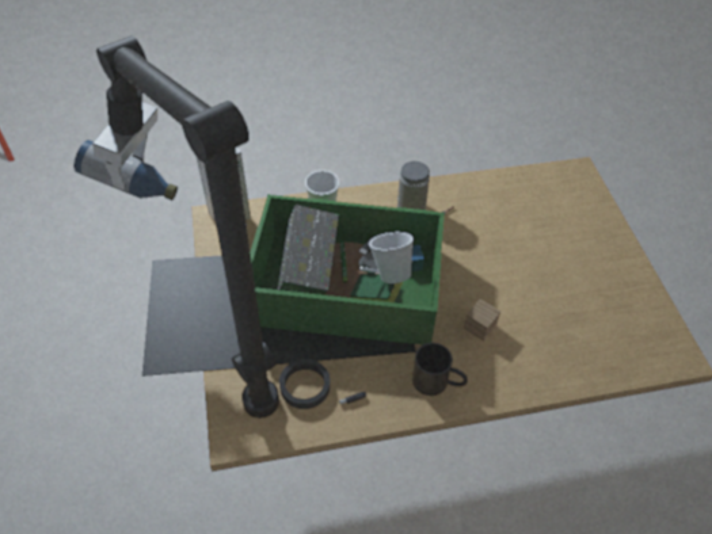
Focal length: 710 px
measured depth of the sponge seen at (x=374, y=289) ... 1.45 m
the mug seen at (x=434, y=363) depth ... 1.40 m
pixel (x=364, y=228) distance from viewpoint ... 1.57 m
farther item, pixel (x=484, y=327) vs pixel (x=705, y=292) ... Pixel (x=705, y=292)
